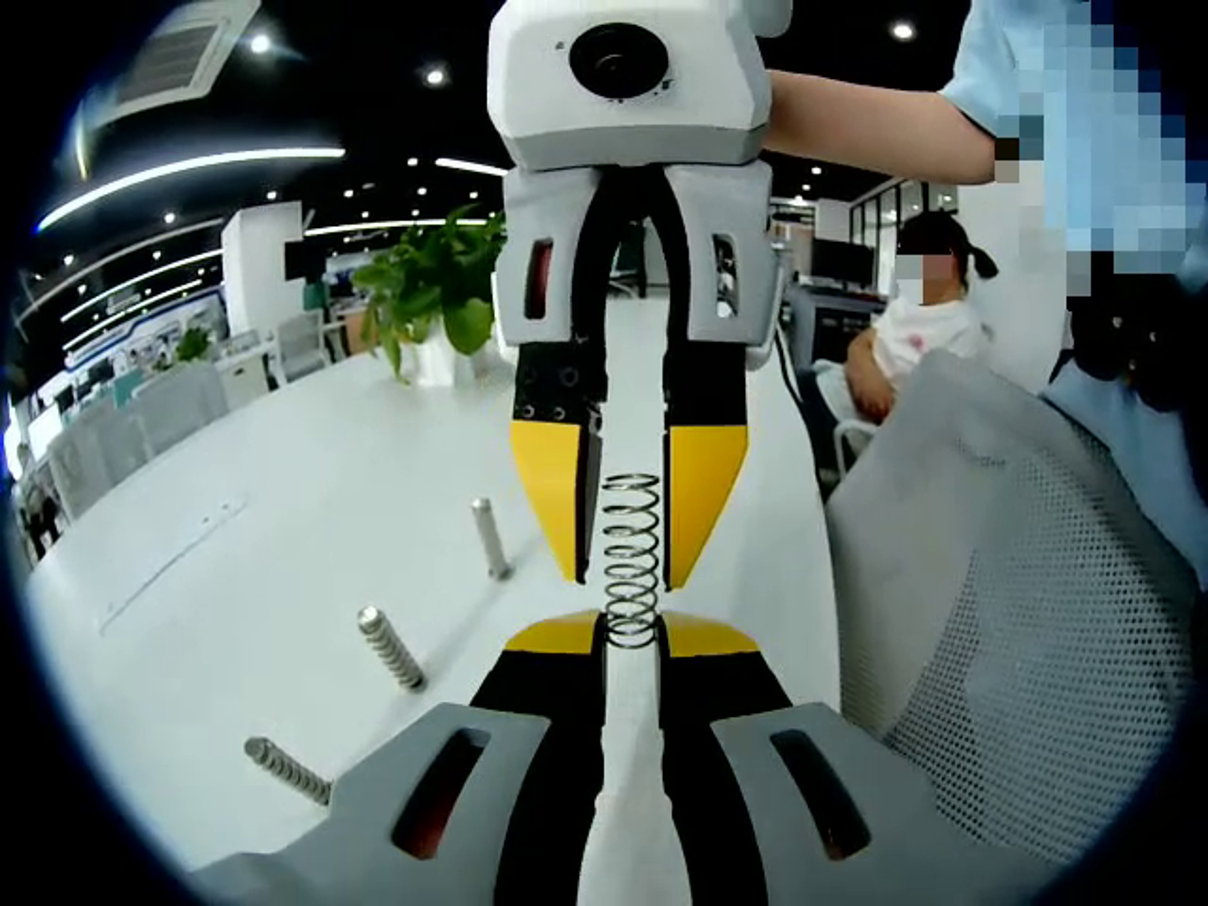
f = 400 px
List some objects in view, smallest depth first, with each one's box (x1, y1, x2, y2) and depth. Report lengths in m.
1. metal screw: [359, 606, 425, 691]; 0.142 m
2. metal screw: [472, 498, 513, 581]; 0.241 m
3. green potted plant: [353, 208, 504, 385]; 0.514 m
4. white office chair: [812, 361, 878, 481]; 0.841 m
5. white office chair: [276, 311, 330, 383]; 2.209 m

